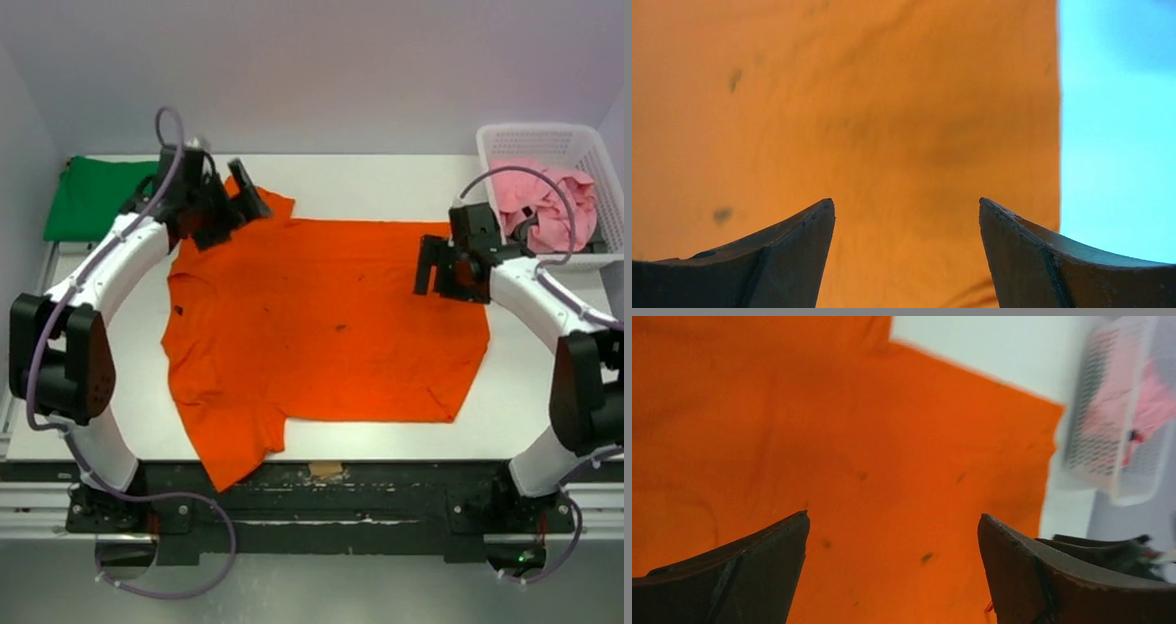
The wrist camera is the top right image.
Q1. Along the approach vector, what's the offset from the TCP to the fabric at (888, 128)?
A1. approximately 3.0 inches

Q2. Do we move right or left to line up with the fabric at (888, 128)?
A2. left

